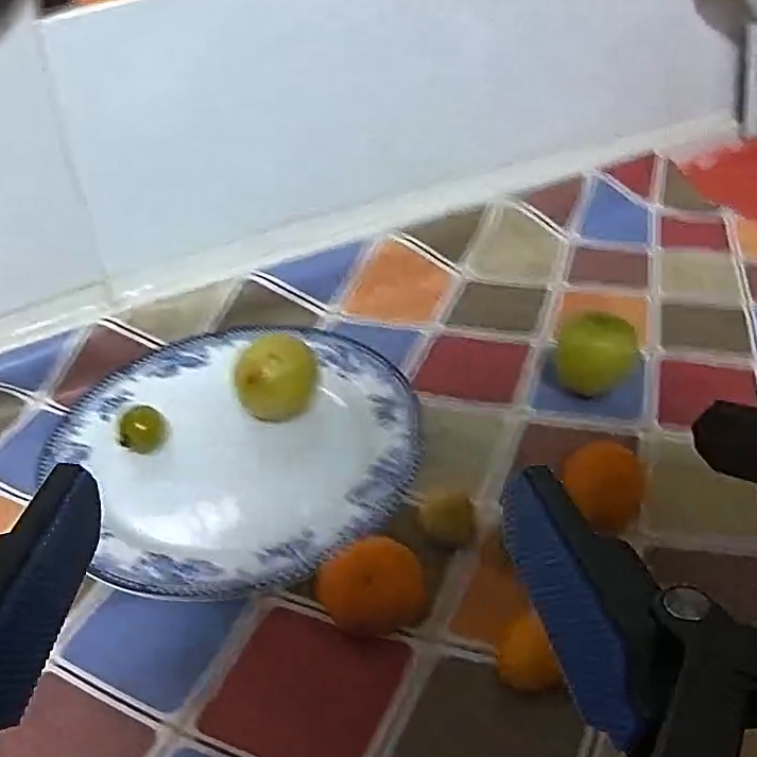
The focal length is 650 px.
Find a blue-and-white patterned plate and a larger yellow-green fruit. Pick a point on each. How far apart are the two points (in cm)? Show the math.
Blue-and-white patterned plate: at (241, 502), depth ≈ 32.2 cm
Larger yellow-green fruit: at (276, 374), depth ≈ 35.4 cm
Difference in the image plane ≈ 6.5 cm
Depth difference = 35.4 - 32.2 = 3.2 cm
Total distance = sqrt(difference in the image plane^2 + depth difference^2) = sqrt(6.5^2 + 3.2^2) = 7.2 cm
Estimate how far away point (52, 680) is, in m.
0.237
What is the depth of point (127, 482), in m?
0.342
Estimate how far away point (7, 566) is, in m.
0.081
